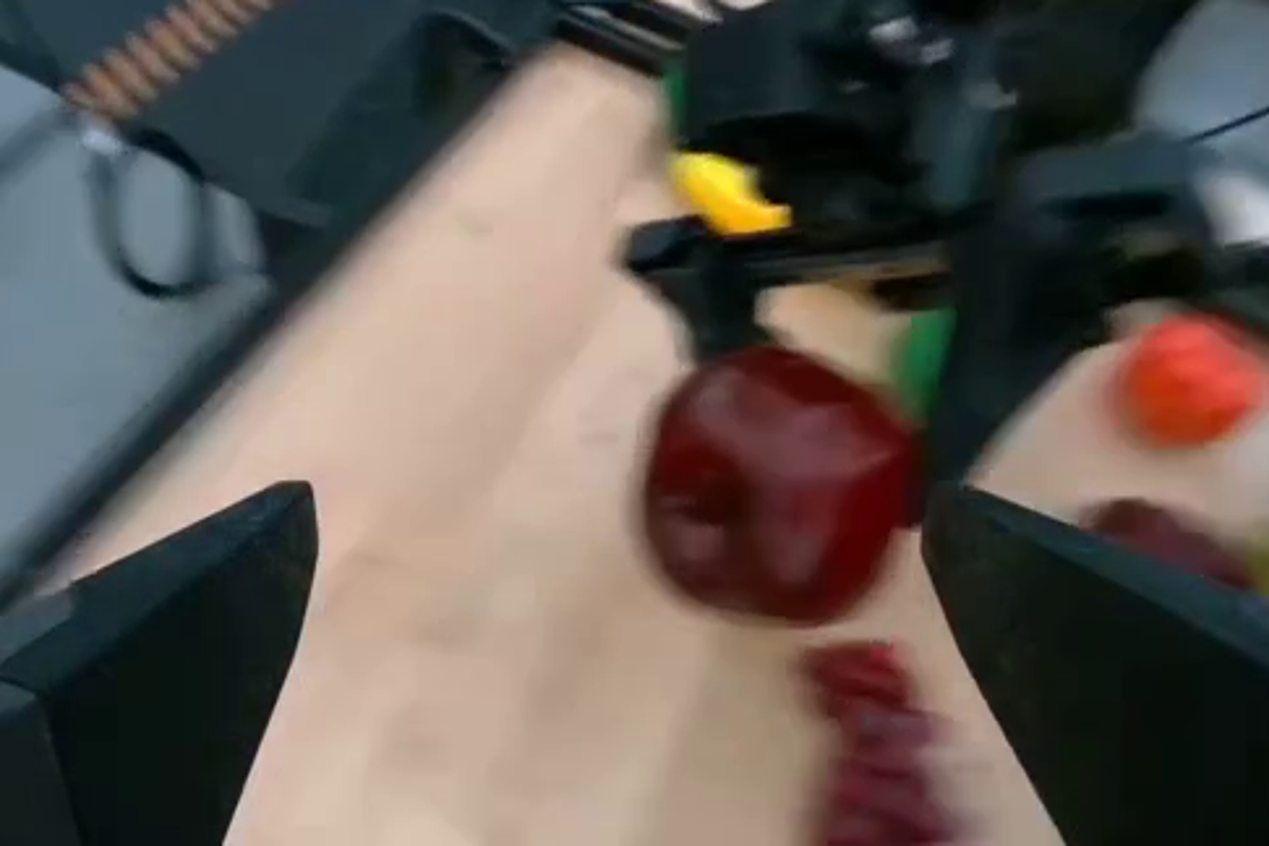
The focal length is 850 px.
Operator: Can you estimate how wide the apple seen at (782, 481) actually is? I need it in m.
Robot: Around 0.064 metres.
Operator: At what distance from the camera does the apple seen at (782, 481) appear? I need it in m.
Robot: Around 0.202 metres.
